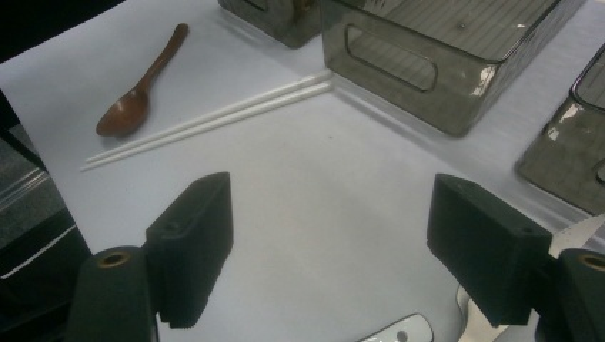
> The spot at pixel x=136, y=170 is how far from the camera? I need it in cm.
27.6 centimetres
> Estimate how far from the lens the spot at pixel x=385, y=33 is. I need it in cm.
22.1 centimetres
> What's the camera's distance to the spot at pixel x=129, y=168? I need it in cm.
27.9 centimetres
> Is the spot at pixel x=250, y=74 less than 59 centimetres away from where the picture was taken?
Yes
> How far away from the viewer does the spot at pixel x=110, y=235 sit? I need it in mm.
245 millimetres
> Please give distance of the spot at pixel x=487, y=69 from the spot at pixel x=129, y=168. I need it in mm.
291 millimetres
